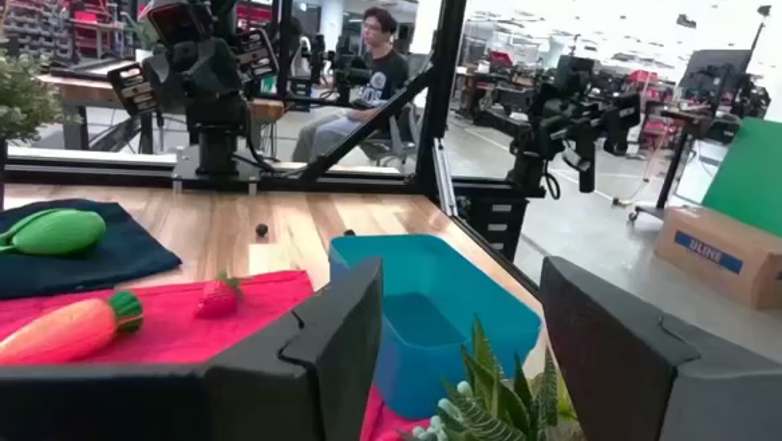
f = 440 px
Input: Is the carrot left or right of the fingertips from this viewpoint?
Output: left
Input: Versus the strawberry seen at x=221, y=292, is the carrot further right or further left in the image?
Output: left
